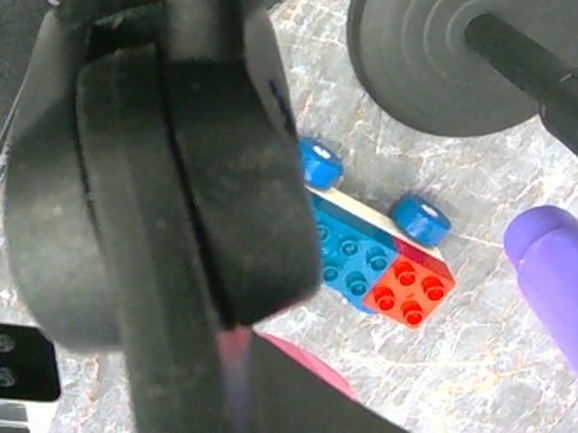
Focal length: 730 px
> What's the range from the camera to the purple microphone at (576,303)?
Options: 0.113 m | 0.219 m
0.219 m
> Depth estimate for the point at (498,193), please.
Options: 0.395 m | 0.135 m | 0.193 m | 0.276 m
0.395 m
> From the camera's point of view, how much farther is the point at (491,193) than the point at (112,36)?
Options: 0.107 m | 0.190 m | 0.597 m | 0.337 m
0.337 m
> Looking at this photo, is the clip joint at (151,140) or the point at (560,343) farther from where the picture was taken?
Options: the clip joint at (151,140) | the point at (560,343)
the point at (560,343)
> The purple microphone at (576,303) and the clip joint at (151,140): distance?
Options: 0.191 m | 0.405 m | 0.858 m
0.191 m
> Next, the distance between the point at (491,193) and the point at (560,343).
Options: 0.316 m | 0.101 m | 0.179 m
0.179 m
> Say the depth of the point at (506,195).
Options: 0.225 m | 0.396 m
0.396 m
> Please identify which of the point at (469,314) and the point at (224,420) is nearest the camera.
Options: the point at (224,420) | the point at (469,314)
the point at (224,420)
